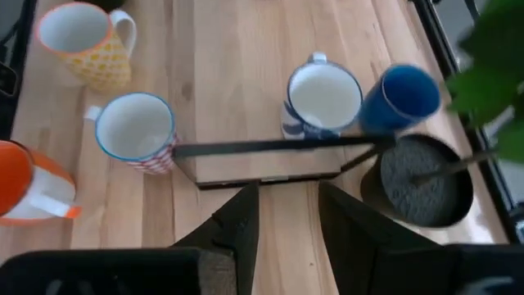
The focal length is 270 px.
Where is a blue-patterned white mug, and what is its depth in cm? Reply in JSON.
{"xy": [322, 103], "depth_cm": 30.3}
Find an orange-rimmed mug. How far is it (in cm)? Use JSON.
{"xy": [37, 184], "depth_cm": 27.3}
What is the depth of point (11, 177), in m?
0.316
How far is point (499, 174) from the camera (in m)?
0.427
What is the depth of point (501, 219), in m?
0.416
